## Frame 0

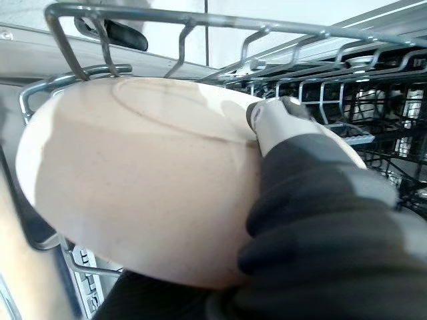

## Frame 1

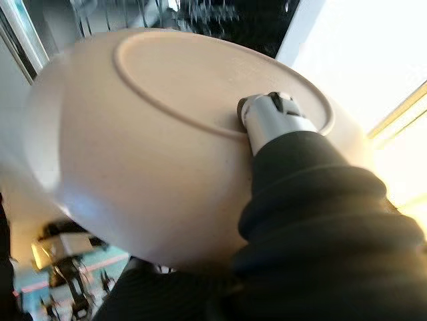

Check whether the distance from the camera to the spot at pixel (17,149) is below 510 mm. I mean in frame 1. no
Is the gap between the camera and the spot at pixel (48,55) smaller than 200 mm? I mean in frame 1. no
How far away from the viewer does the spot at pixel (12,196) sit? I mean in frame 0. About 177 mm.
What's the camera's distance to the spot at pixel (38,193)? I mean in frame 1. Approximately 1375 mm.
